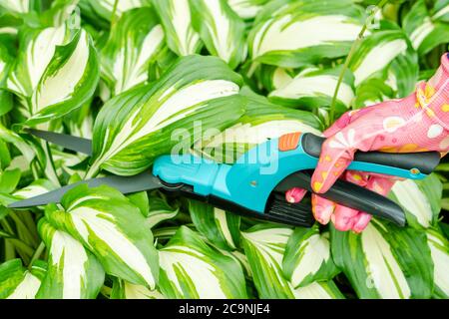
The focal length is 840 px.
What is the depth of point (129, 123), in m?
0.681
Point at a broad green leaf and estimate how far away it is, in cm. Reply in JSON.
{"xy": [165, 114], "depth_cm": 67.5}
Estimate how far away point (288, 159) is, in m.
0.612
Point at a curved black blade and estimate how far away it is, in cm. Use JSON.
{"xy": [110, 181], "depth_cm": 67.8}
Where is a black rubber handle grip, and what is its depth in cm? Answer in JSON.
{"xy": [380, 157], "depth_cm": 58.8}
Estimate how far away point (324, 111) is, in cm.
74.0
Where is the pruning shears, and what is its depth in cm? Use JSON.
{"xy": [254, 179], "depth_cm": 63.8}
